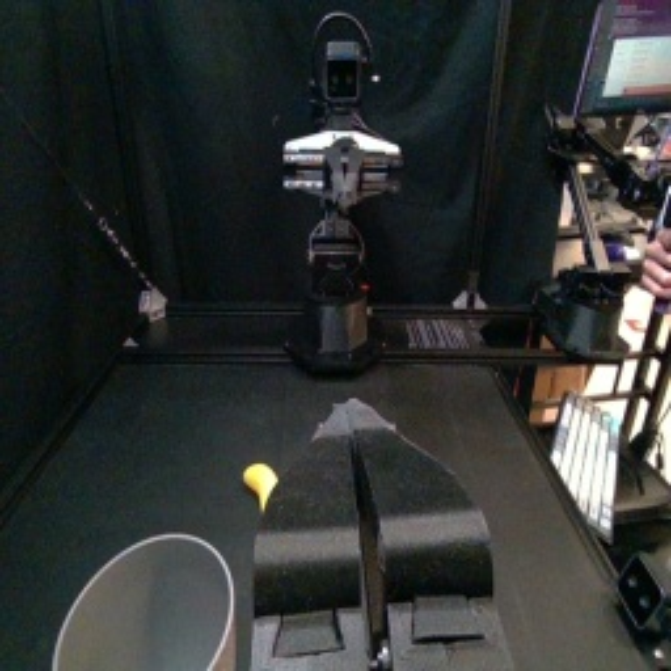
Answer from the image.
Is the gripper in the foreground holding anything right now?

No, its fingers look closed together with nothing visible between them.

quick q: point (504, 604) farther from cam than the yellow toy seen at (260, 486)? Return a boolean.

False

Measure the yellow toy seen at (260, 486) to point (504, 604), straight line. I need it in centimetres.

About 32.8 cm

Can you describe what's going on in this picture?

A gripper with two dark fingers points out over a black work surface, where a small yellow object and an open container sit. Across the table, a robot arm is mounted on a black frame in front of dark curtains. On the right, outside the work area, there are screens, more equipment and part of someone's hand.

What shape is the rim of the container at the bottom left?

Rounded, like an oval

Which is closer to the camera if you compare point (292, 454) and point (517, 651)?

Point (517, 651)

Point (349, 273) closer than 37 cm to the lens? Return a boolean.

False

